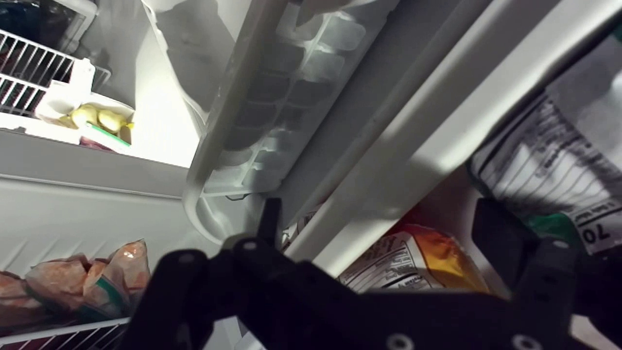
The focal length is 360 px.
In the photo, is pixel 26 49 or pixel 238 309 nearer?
pixel 238 309

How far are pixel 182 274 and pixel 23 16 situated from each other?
1230 millimetres

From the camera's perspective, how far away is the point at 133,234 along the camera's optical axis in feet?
1.815

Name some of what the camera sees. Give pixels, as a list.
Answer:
- grey printed bag [549, 155]
- ice cube tray [287, 101]

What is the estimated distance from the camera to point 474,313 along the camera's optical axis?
0.290 feet

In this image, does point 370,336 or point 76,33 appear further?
point 76,33

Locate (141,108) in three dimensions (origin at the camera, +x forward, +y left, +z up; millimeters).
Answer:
(870, 420, 165)

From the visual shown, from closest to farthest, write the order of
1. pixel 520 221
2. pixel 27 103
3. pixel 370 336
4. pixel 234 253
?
pixel 370 336, pixel 234 253, pixel 520 221, pixel 27 103

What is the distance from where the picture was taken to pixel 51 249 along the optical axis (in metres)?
0.492

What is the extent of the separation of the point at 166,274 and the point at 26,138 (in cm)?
45.0

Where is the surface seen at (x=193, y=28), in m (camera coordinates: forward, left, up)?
(0.727, 0.246, 0.301)

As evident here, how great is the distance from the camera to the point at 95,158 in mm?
483

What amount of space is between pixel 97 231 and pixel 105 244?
4.3cm

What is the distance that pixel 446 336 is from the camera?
8.1cm

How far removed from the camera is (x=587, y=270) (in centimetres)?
11.2

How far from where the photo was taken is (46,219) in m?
0.443

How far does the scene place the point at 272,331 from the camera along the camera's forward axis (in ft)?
0.332

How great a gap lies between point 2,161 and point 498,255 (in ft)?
1.573
